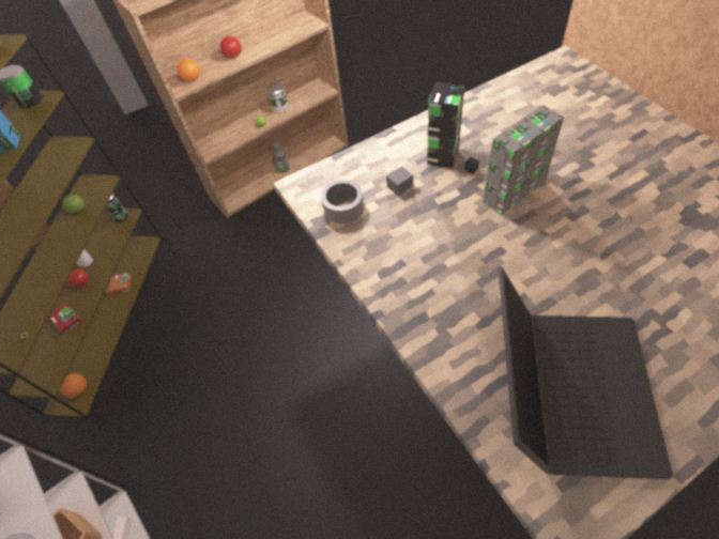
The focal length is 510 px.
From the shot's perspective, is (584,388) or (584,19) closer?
(584,388)

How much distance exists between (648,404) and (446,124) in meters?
0.734

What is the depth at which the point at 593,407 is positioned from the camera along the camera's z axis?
2.978 feet

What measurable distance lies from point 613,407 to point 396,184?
0.678 m

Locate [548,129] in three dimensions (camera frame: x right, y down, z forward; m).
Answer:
(0.408, -0.301, 1.069)

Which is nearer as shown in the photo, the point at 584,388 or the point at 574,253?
the point at 584,388

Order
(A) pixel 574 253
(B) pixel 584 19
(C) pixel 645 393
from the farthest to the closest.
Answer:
(B) pixel 584 19
(A) pixel 574 253
(C) pixel 645 393

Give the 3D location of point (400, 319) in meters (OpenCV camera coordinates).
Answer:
(0.089, 0.104, 1.064)

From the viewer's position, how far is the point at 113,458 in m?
1.822

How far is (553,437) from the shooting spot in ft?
2.905

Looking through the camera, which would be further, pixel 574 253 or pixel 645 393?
pixel 574 253

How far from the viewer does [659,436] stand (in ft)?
2.845

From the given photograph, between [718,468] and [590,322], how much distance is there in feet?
3.515

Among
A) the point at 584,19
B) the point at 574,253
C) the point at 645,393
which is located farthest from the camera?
the point at 584,19

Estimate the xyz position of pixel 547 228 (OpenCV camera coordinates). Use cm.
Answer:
(44.1, -9.7, 116.3)

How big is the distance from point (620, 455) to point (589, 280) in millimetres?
371

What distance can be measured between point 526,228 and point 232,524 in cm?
130.5

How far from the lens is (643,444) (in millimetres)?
863

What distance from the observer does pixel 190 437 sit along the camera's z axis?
1.834m

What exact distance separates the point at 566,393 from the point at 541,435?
0.115m

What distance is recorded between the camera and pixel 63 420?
6.295ft

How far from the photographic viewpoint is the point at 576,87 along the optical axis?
56.76 inches

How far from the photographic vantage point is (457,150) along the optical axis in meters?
1.301
